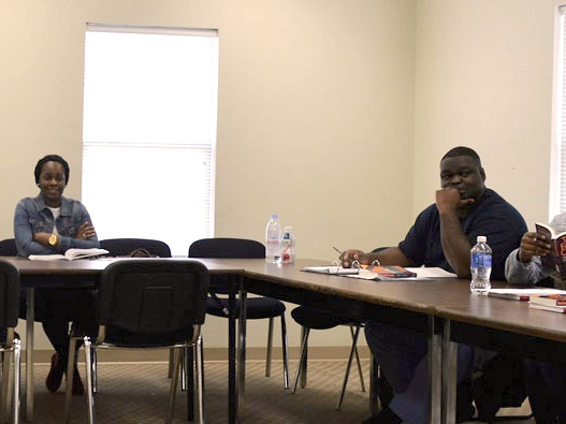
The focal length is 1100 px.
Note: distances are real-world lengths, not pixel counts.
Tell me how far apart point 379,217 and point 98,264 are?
9.57ft

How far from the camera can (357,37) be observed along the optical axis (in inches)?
292

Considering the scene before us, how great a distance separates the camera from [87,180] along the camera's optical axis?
23.0 feet

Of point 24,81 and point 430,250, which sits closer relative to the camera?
point 430,250

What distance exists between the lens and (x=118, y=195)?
7.06 m

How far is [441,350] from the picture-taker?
3387 mm

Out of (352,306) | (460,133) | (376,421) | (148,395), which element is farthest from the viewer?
(460,133)

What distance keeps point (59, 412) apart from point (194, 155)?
7.78 feet

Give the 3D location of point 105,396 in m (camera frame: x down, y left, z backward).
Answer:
(0.98, 0.94, -5.81)

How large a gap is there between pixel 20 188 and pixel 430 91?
2.76 m

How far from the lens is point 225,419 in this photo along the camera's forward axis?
528 cm

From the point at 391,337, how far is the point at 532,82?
237 centimetres

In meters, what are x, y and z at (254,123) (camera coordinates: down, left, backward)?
(-0.58, 0.19, -7.22)

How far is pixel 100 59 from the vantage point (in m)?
6.98

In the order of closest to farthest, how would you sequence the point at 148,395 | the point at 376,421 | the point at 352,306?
the point at 352,306, the point at 376,421, the point at 148,395

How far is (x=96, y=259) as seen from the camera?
5.47m

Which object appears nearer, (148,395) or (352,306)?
(352,306)

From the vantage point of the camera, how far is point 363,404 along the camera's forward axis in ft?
19.1

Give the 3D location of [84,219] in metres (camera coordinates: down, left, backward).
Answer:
(0.04, 1.07, -5.87)

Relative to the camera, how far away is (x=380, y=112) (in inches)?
295

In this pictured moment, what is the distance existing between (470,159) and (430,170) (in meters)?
2.78

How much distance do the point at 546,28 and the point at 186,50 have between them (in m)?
2.30

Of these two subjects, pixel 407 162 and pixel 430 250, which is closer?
pixel 430 250
